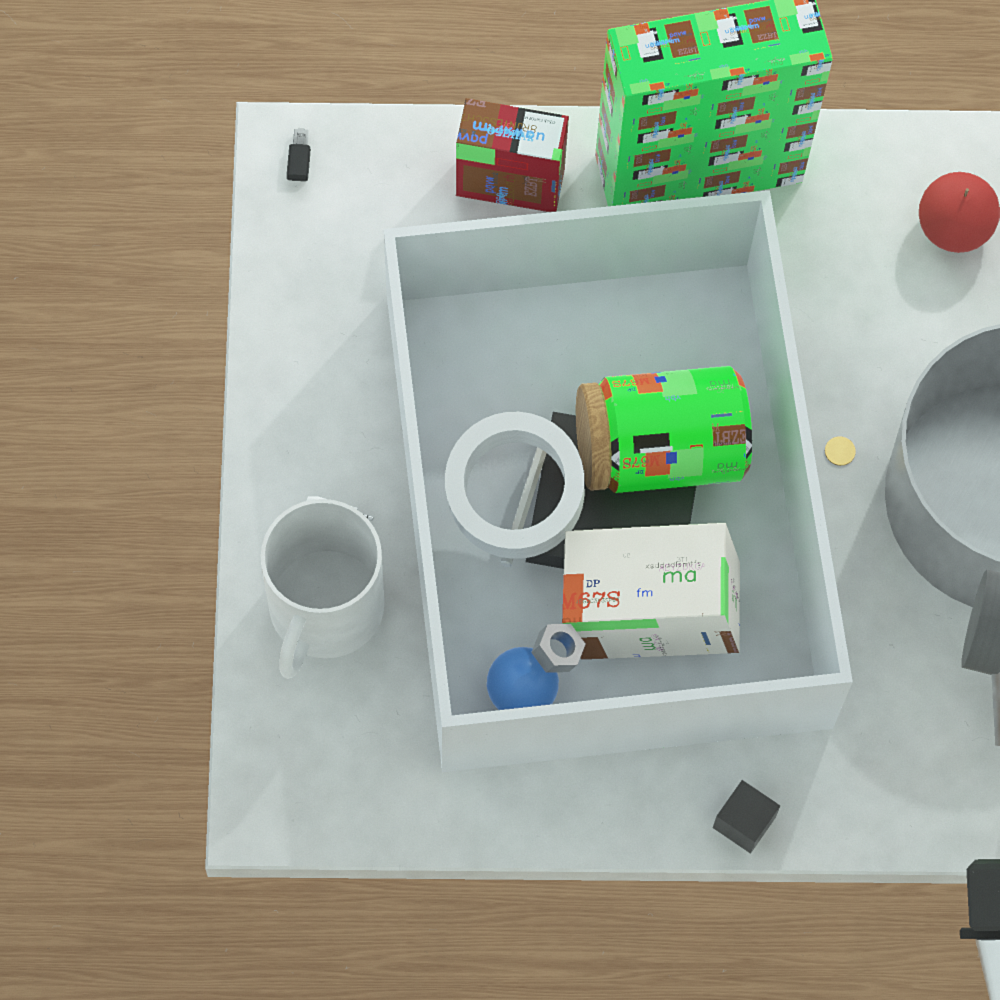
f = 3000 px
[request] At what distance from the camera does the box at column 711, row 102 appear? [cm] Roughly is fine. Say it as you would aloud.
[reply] Two hundred twenty-nine centimetres.
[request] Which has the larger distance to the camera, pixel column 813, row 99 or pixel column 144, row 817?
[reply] Pixel column 144, row 817.
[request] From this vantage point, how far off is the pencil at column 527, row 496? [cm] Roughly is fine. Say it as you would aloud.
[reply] Two hundred thirty-one centimetres.
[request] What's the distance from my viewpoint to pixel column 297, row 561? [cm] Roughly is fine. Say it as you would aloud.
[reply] Two hundred thirty-three centimetres.
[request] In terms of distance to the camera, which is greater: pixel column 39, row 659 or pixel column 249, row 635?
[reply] Pixel column 39, row 659.
